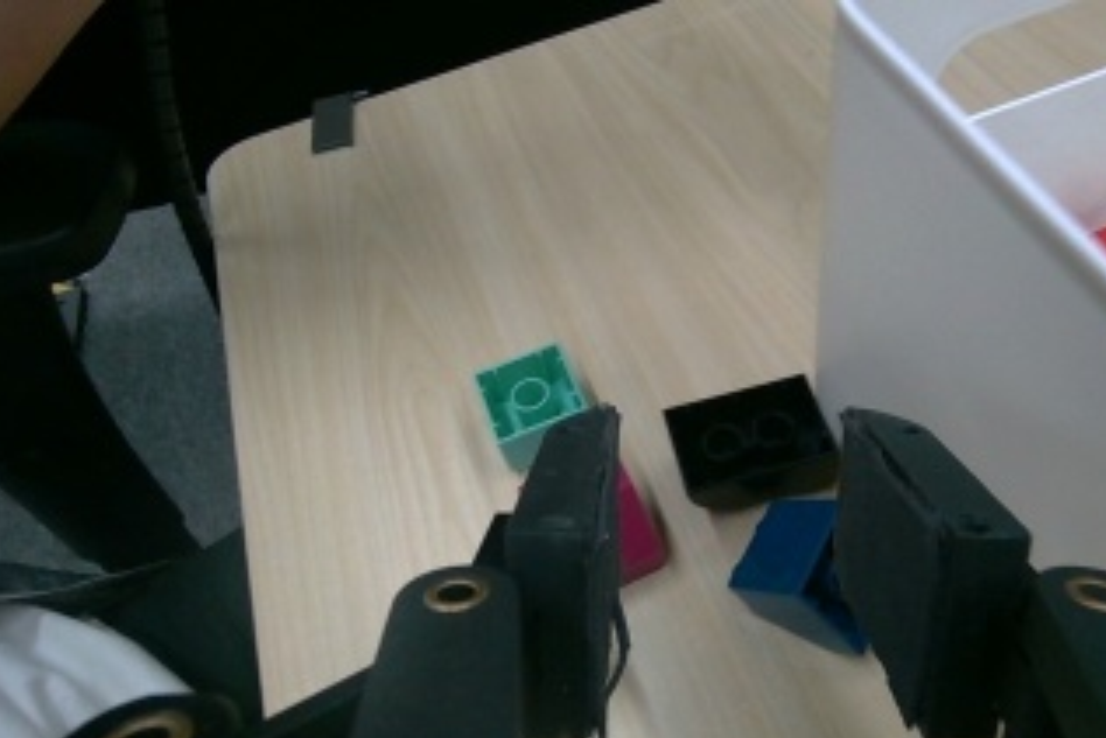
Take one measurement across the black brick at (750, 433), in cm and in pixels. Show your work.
Physical span: about 3.6 cm
Endpoints: (739, 389), (767, 501)
Apparent span = sqrt((767 - 739)^2 + (501 - 389)^2) = 115 px
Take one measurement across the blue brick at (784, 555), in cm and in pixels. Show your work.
Physical span: about 3.9 cm
Endpoints: (774, 506), (803, 639)
Apparent span = sqrt((803 - 774)^2 + (639 - 506)^2) = 136 px
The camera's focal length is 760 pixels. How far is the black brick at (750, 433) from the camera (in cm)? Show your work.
Depth = focal length * physical span / apparent span = 760 * 3.6 / 115 = 23.8 cm
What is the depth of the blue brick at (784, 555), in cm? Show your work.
Depth = focal length * physical span / apparent span = 760 * 3.9 / 136 = 21.8 cm
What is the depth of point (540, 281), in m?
0.313
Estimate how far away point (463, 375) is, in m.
0.289
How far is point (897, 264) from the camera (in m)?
0.152
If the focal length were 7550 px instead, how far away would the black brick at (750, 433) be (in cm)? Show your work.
Depth = focal length * physical span / apparent span = 7550 * 3.6 / 115 = 236.3 cm
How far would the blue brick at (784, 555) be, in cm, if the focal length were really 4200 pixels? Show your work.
Depth = focal length * physical span / apparent span = 4200 * 3.9 / 136 = 120.4 cm
